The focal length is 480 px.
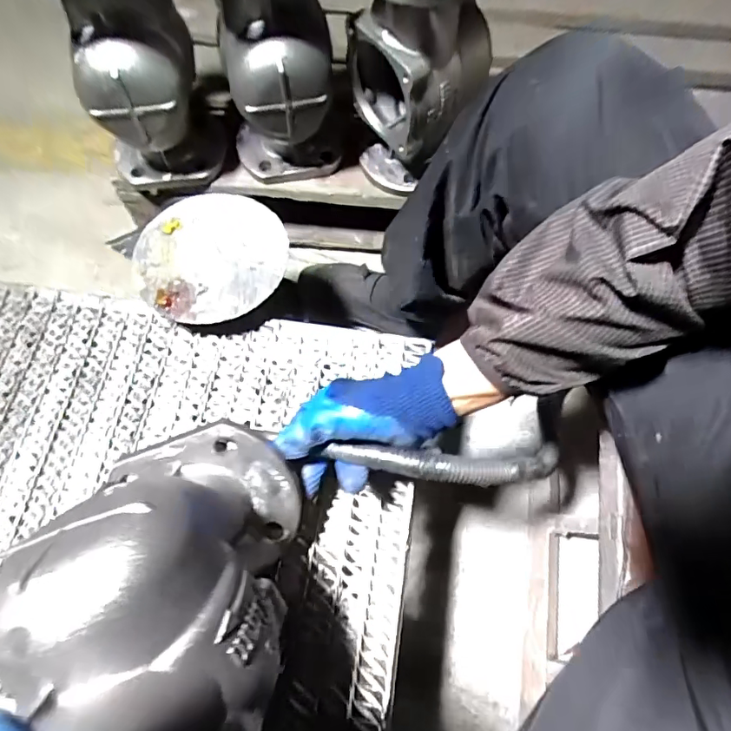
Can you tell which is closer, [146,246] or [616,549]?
[616,549]

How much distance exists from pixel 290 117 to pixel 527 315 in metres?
0.430

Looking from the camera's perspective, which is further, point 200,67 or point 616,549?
point 200,67

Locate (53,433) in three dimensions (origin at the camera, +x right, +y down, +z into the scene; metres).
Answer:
(-0.325, 0.071, 0.504)

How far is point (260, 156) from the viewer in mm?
697

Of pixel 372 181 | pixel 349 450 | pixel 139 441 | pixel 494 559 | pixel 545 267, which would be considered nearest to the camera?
pixel 545 267

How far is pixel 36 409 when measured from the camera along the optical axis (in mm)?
510

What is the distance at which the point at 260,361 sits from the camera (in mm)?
534

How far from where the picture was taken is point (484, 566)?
635mm

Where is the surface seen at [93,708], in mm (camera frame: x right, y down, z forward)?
(-126, 158, 223)

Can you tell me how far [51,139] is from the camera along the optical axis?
0.855 m

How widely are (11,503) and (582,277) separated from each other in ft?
1.797

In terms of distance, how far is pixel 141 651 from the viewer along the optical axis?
9.28 inches

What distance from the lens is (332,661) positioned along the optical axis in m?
0.532

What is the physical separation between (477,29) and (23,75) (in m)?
0.722

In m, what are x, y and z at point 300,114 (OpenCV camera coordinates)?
(-0.078, -0.302, 0.581)

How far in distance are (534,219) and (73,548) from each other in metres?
0.379

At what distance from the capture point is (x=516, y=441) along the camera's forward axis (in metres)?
0.691

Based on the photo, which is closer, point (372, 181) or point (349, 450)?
point (349, 450)

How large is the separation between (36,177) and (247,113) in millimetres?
534

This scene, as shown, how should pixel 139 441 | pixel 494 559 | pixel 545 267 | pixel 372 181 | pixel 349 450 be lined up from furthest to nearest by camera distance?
pixel 372 181
pixel 494 559
pixel 139 441
pixel 349 450
pixel 545 267

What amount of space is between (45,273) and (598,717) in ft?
3.018

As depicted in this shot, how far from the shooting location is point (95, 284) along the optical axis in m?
0.814
